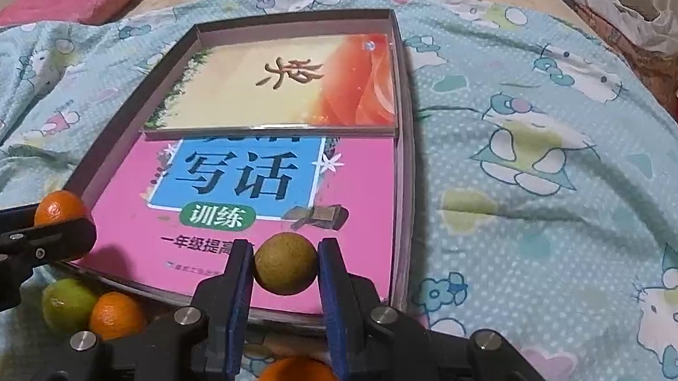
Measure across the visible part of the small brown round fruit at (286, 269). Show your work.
True span ≈ 2.1 cm
Edges: (286, 231), (286, 295)
Span in the image = 295 - 231 = 64 px
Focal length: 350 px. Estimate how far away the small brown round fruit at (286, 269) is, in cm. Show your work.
Distance = focal length · true span / span in the image = 350 · 2.1 / 64 = 11.5 cm
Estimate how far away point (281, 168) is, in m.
0.226
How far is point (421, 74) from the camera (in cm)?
27.6
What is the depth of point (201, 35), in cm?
37.0
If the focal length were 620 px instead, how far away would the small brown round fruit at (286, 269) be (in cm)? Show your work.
Distance = focal length · true span / span in the image = 620 · 2.1 / 64 = 20.3 cm
